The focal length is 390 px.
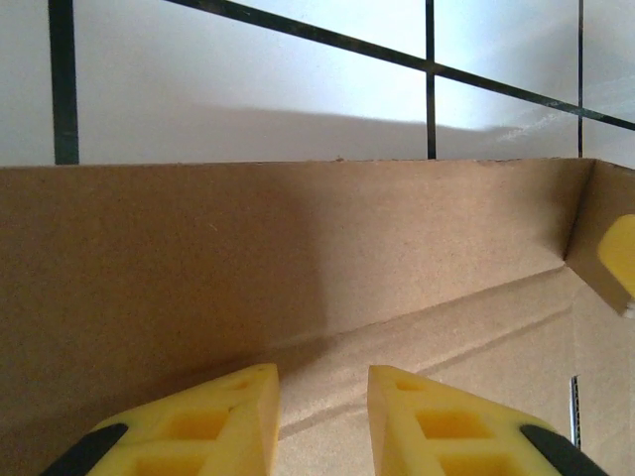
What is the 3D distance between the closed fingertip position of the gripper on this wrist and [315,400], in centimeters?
1.3

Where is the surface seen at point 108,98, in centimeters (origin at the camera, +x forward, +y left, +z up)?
(7.7, 4.1, 2.8)

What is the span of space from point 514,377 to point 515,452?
0.11 meters

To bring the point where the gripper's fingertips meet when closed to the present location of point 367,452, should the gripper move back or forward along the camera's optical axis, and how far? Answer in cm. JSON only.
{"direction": "forward", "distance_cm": 2.1}

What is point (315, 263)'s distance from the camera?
0.10m

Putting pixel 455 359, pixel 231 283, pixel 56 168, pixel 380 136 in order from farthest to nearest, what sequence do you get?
pixel 455 359
pixel 380 136
pixel 231 283
pixel 56 168

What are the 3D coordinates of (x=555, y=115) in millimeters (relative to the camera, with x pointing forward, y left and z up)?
(165, -102, 53)

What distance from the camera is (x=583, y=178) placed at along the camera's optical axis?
0.17 m

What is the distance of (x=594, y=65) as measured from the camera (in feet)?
0.60

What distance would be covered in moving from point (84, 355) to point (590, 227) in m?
0.18

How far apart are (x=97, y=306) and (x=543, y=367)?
0.560ft

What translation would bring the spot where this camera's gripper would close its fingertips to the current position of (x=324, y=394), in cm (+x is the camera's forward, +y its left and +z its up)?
(1.2, -0.1, -0.7)

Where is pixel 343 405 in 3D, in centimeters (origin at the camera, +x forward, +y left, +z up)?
(10.9, -0.8, -4.6)

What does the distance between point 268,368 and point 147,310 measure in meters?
0.03

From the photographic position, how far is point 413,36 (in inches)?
4.72

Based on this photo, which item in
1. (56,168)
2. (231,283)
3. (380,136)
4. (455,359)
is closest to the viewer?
(56,168)

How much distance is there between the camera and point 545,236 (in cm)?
16.0

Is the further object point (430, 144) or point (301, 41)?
point (430, 144)

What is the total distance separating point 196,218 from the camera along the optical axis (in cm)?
8.3

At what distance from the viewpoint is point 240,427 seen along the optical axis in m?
0.06

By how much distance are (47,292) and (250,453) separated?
45 mm

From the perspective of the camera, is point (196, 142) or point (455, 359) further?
point (455, 359)

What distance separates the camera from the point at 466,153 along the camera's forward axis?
0.14m

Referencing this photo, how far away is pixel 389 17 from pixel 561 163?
0.10 metres

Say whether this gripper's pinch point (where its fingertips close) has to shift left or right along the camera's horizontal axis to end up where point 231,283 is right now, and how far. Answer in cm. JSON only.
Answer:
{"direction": "left", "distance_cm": 2.0}

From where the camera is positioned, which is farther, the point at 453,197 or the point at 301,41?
the point at 453,197

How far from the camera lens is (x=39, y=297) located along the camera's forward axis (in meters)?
0.07
